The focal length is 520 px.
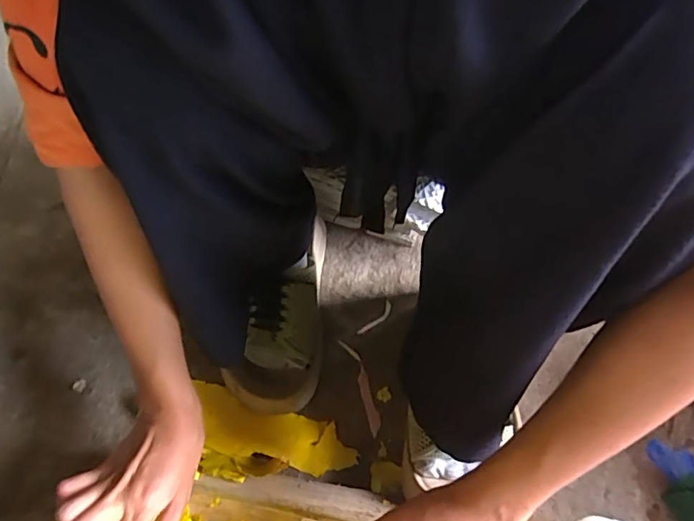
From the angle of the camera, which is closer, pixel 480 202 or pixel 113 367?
pixel 480 202

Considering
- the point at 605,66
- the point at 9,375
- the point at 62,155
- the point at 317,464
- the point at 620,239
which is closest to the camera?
the point at 605,66

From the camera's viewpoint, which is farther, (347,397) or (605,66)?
(347,397)

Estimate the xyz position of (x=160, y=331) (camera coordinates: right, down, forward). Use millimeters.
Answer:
(-139, 53, 374)

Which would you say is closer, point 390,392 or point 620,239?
point 620,239

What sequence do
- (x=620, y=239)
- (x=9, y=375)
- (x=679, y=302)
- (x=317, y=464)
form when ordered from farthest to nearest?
(x=9, y=375) → (x=317, y=464) → (x=679, y=302) → (x=620, y=239)

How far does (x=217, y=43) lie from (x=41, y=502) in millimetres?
502

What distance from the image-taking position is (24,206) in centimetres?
69.1

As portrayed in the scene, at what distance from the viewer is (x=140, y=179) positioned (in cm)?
24.6

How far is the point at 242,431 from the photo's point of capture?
19.40 inches

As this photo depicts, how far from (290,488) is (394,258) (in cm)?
28.7

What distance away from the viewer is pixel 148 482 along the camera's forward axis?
35.9 cm

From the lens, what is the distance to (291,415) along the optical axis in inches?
20.09

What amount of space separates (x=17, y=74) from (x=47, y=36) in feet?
0.137

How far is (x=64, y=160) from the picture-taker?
298mm

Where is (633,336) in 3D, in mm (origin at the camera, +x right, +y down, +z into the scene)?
(152, 42, 286)

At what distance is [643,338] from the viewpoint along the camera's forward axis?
28.1 cm

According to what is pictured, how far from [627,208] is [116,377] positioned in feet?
1.663

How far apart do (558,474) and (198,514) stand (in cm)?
29.6

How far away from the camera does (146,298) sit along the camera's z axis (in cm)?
36.3

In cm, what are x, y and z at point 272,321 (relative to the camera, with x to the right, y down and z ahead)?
(-7.4, 6.1, 50.3)

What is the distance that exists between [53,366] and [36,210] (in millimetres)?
247

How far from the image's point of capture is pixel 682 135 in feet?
0.594
